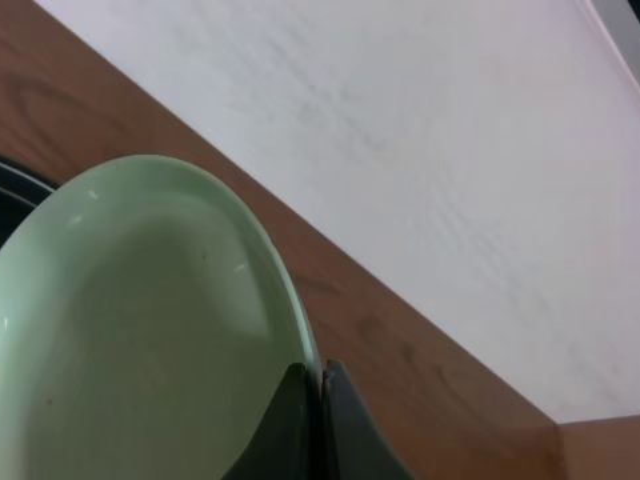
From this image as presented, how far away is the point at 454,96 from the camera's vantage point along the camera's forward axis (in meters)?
0.404

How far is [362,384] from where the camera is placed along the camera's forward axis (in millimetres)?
518

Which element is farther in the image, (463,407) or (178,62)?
(463,407)

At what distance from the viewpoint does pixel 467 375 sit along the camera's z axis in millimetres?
700

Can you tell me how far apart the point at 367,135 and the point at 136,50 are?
0.244 meters

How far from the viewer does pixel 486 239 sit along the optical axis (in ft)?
1.727

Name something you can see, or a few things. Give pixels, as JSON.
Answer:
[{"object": "pale green plate", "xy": [123, 335]}]

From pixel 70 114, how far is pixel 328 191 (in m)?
0.275

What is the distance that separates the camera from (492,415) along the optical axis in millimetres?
705

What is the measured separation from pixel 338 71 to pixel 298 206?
17.9 cm

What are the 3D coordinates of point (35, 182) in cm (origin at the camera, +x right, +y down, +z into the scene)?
(-22.2, -4.5, 32.6)

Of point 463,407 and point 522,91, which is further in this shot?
point 463,407

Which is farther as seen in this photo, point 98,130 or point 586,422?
point 586,422

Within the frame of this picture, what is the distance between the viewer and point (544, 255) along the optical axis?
21.00 inches

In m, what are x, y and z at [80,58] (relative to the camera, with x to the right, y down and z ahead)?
(-0.241, -0.183, 0.422)

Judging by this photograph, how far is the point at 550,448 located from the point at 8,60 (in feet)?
3.222

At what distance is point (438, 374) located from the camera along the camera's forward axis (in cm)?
64.2

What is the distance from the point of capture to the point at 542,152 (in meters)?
0.435
